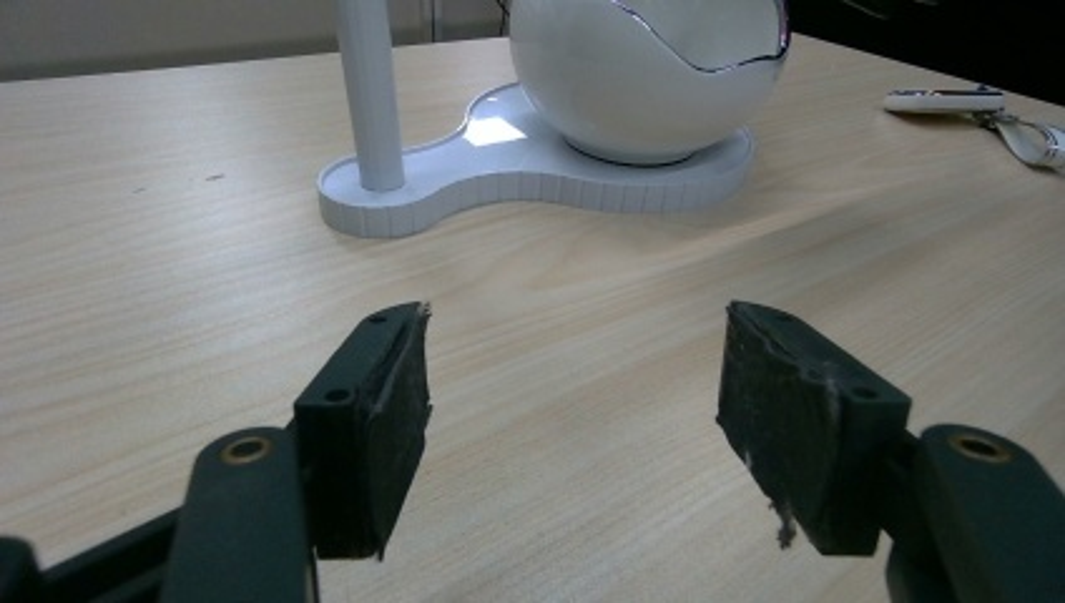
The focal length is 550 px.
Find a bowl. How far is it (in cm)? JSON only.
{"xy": [649, 74], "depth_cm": 22.4}
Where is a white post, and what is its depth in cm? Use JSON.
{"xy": [365, 31], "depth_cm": 20.7}
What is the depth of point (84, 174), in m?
0.270
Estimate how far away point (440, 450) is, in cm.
15.6
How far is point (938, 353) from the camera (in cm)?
20.4
